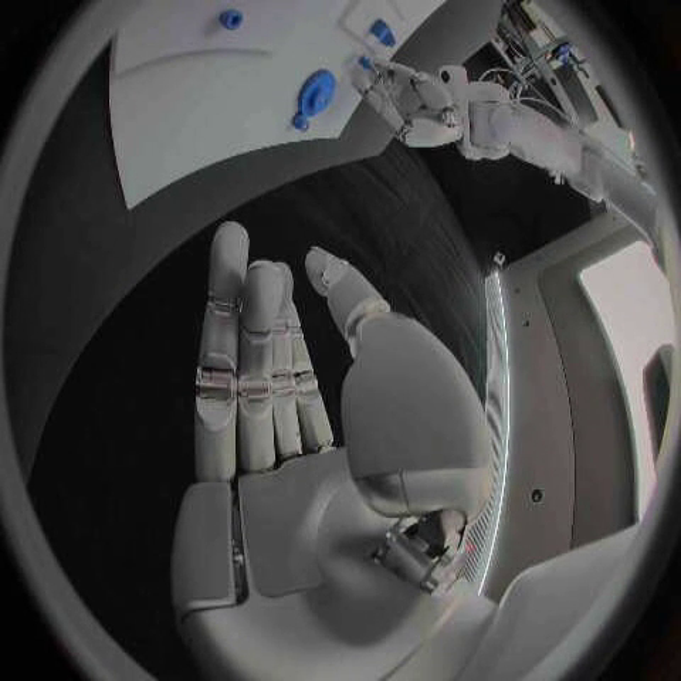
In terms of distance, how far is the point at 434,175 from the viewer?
7.638 feet

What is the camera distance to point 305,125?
0.674 ft

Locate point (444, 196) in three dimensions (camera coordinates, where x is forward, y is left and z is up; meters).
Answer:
(2.321, -1.669, 1.743)

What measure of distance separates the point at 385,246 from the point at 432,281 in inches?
21.28

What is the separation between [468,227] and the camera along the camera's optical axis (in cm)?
257.7

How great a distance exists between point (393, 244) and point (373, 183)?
1.427 ft

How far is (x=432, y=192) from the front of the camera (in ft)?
6.48

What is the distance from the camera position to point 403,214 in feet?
4.45

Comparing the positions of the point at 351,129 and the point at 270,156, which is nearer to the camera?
the point at 270,156

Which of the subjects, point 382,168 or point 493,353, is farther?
point 493,353

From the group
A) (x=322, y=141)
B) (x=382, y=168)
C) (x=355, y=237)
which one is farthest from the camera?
(x=382, y=168)

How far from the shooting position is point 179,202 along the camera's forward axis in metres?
0.16

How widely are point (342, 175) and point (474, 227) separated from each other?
111.04 inches

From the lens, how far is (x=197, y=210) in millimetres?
202

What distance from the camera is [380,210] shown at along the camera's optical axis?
1183 millimetres

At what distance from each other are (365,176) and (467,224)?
252.6cm

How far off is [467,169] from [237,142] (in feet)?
10.87

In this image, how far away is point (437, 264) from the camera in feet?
5.00

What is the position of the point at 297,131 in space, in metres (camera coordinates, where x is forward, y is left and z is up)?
(0.232, 0.060, 0.265)

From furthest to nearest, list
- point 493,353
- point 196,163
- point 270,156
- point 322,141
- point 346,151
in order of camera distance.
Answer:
point 493,353 > point 346,151 > point 322,141 > point 270,156 > point 196,163

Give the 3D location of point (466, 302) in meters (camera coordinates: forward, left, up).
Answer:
(1.793, -1.433, 0.321)

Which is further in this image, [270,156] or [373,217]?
[373,217]

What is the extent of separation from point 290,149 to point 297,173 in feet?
0.30
